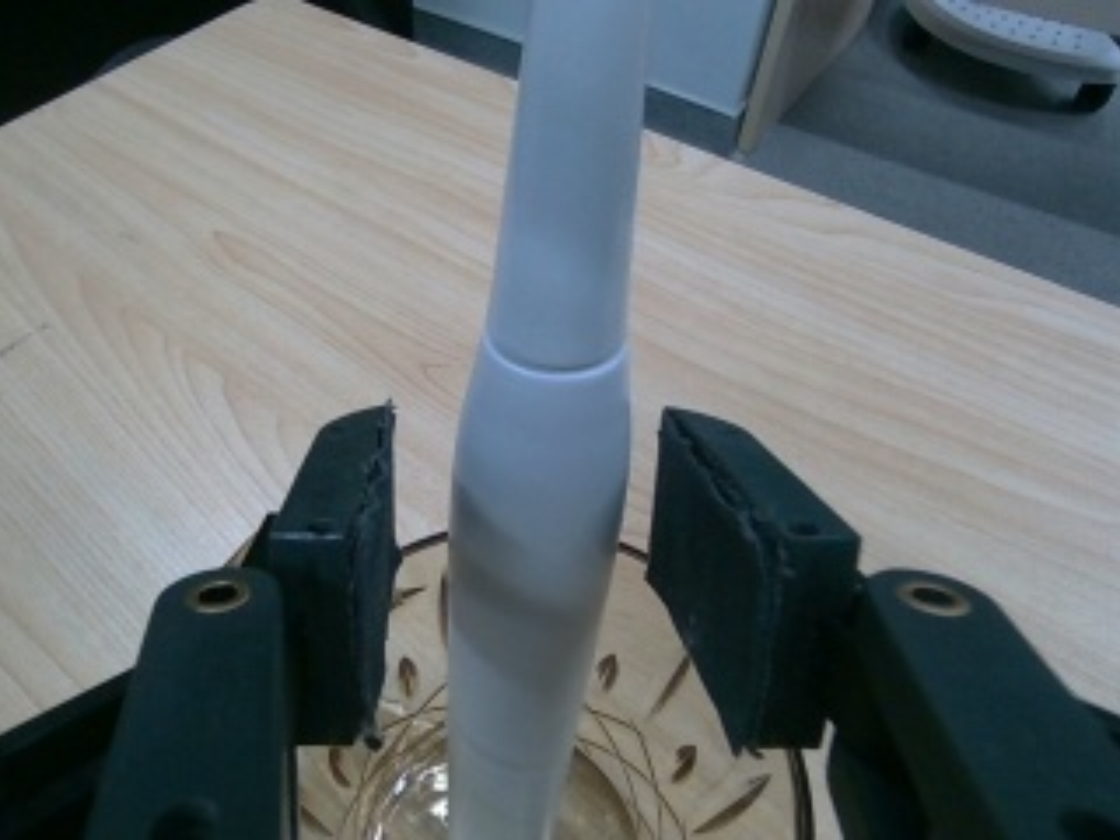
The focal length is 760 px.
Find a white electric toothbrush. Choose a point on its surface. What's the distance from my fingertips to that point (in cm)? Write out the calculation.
Where the fingertips would meet: at (520, 463), depth ≈ 11.2 cm
White electric toothbrush: at (547, 414), depth ≈ 8.5 cm
Forward = object depth - fingertip depth = 8.5 - 11.2 = -2.7 cm
Right of the fingertips ≈ 0.1 cm
Down from the fingertips ≈ -0.7 cm
Straight-line distance = √(forward² + right² + down²) = √((-2.7)² + 0.1² + (-0.7)²) = 2.8 cm
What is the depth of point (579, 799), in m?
0.190
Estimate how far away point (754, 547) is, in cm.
7.3
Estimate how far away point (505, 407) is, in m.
0.086
